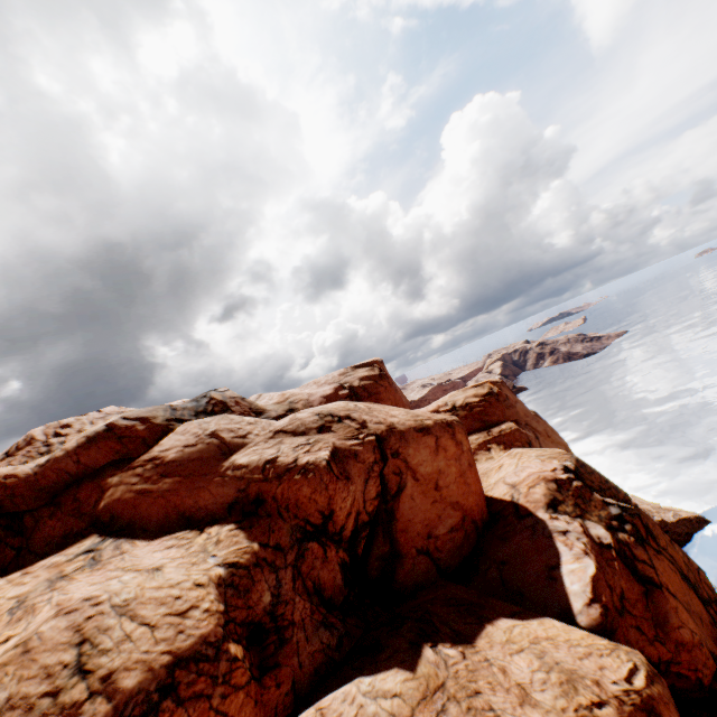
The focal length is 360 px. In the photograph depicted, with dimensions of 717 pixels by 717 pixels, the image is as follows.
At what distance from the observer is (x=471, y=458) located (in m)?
26.1

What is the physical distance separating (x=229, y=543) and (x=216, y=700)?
6.13 meters

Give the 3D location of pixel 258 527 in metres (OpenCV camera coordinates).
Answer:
(-4.93, 8.29, 17.62)

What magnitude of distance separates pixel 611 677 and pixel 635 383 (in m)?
84.5

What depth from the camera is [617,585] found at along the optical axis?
1809cm

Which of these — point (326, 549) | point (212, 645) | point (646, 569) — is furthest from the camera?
point (646, 569)

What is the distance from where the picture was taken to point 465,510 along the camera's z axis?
23.8 meters

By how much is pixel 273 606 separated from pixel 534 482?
732 inches

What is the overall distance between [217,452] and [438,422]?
14892 millimetres

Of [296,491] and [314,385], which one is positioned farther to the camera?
[314,385]

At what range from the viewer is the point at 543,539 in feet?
68.4

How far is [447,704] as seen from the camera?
11.7 meters

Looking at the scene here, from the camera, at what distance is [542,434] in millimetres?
45375

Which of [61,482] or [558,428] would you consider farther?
[558,428]

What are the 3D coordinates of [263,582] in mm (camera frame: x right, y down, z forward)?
(-4056, 9576, 15359)

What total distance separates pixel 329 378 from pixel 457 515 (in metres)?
16.2

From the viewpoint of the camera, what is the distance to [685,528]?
34656mm

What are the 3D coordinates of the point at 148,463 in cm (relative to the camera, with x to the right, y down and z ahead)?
(-1189, 593, 2030)

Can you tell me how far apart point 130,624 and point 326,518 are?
9.19m

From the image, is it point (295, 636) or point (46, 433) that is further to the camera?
point (46, 433)

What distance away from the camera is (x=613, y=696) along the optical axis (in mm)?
12195

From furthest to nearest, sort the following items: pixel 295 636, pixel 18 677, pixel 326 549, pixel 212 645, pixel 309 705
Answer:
pixel 326 549, pixel 295 636, pixel 309 705, pixel 212 645, pixel 18 677

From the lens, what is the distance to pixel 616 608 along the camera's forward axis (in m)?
17.0
